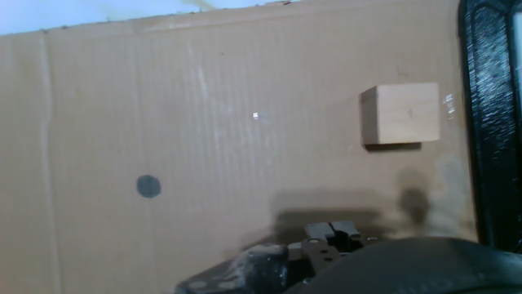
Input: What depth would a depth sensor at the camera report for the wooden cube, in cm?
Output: 30.2 cm
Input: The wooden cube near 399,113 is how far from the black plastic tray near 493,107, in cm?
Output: 11.2 cm
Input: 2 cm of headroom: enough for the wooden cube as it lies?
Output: no
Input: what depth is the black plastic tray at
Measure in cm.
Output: 34.5 cm
